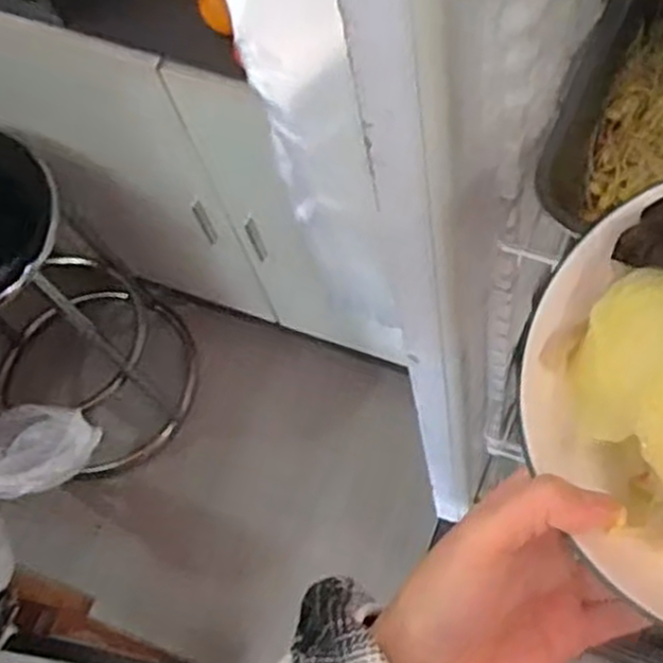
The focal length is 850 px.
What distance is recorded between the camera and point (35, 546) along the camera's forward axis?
4.643 ft

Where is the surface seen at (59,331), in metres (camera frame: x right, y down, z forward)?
(-0.509, 0.003, 1.714)

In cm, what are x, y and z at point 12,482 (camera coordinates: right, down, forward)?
(-22.3, 10.8, 63.6)

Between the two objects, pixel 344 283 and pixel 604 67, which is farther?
pixel 344 283

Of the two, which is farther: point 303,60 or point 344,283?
point 344,283

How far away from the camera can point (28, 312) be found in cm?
164.6

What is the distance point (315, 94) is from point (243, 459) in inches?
43.76

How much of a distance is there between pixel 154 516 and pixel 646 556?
1.287 metres

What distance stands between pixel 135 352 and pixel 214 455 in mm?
239

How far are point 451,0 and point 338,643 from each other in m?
0.260

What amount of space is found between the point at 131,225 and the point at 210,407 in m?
0.356

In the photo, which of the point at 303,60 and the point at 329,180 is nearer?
the point at 303,60

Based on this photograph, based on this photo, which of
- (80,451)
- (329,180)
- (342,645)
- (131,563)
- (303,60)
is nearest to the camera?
(342,645)

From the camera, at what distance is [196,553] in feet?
4.882

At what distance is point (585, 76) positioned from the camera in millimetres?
520

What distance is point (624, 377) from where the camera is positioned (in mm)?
313

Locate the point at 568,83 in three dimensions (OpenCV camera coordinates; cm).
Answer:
(14.7, -15.2, 51.1)

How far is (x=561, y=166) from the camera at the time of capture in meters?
0.505

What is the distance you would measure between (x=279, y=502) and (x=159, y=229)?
0.528 meters

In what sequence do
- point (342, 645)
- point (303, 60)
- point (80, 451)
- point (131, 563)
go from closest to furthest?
point (342, 645) < point (303, 60) < point (80, 451) < point (131, 563)

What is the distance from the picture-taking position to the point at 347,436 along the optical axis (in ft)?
4.977

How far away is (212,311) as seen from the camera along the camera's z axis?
164.2 centimetres

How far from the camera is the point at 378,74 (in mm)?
396
